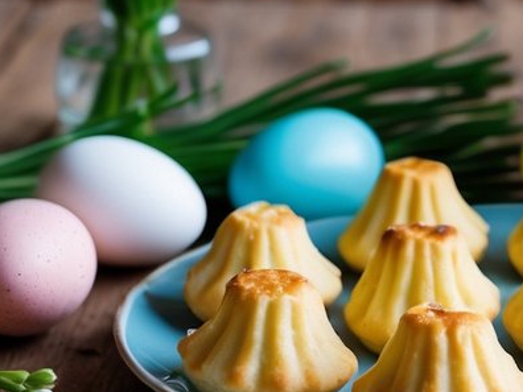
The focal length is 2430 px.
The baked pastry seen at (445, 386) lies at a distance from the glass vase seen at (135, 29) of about 332 millimetres.
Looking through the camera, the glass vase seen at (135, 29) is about 1048 millimetres away.
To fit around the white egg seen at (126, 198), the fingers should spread 46 millimetres.
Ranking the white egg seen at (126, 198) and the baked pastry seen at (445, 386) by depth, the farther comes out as the white egg.
